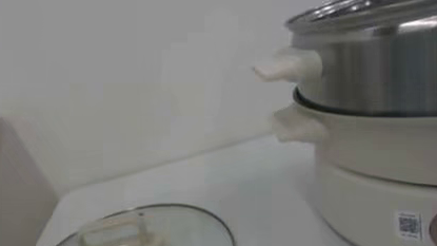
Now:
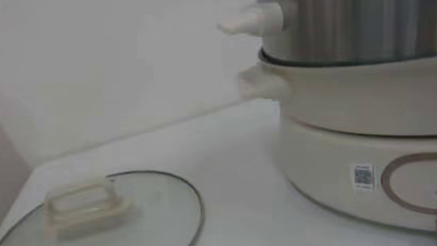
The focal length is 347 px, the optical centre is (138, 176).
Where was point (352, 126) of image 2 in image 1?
[396, 174]
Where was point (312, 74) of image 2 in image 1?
[353, 121]
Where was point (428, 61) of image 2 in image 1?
out of view
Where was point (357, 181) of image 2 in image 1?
[402, 229]
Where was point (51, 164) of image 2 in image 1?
[78, 192]
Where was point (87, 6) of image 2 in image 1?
[118, 42]
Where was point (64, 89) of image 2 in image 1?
[93, 120]
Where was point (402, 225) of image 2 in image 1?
out of view
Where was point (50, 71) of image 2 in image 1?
[79, 103]
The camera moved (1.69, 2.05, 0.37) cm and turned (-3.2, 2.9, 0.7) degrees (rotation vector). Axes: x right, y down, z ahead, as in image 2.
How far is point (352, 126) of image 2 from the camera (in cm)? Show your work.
Same point in image 1: (396, 174)
Lens distortion: small
With the camera's turn undone = (396, 174) rotated by (3.2, -2.9, -0.7) degrees = (370, 152)
Disparity in y = 152 − 126 = 26 px
Pixels from centre = 152 − 176 = -24 px
Depth = (focal length × move down − pixels from centre × move ahead) / disparity = (347 × 2.05 − (-24) × 0.37) / 26 = (711.35 − (-8.88)) / 26 = 720.23 / 26 = 27.7 cm
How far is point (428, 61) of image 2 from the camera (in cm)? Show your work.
Same point in image 1: out of view, so can't triangulate
Depth ≈ 21.2 cm
